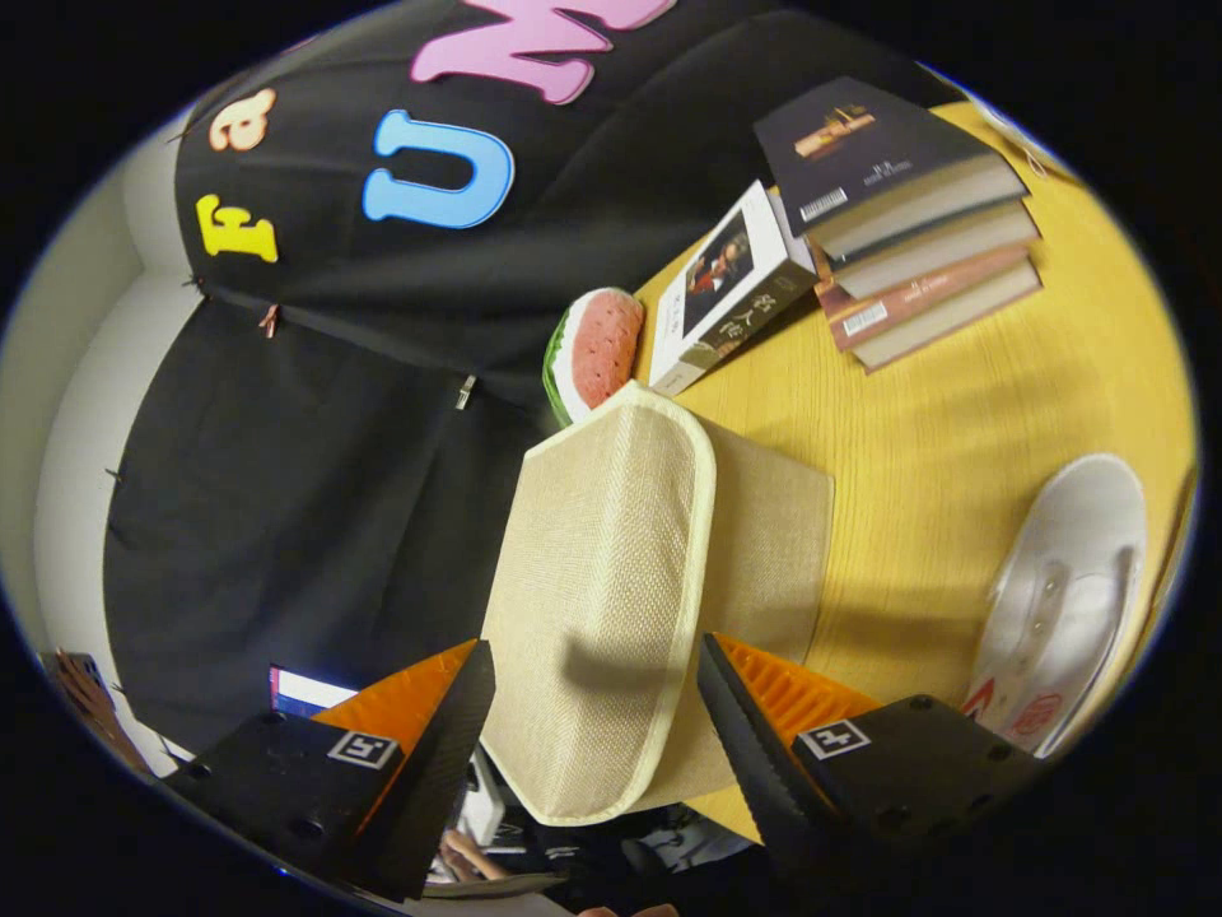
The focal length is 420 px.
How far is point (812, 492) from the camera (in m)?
0.253
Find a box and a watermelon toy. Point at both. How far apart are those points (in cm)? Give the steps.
Box: at (649, 561), depth ≈ 17.7 cm
Watermelon toy: at (596, 350), depth ≈ 58.1 cm
Offset in the image plane ≈ 25.0 cm
Depth offset = 58.1 - 17.7 = 40.4 cm
Total distance = √(offset in the image plane² + depth offset²) = √(25.0² + 40.4²) = 47.5 cm
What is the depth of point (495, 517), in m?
1.122
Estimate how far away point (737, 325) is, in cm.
34.1
